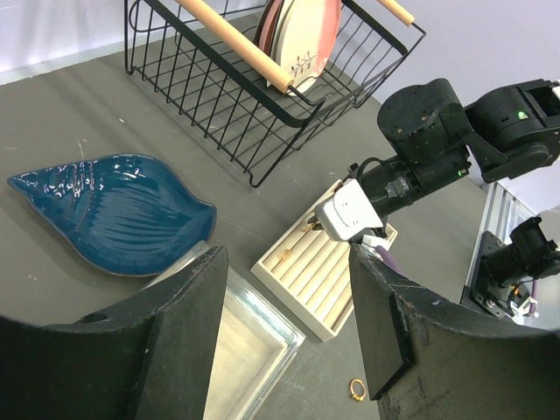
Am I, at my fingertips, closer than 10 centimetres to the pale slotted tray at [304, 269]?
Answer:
no
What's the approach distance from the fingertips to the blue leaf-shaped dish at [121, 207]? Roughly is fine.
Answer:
approximately 18 centimetres
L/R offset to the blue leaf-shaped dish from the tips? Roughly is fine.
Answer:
left by 20 centimetres
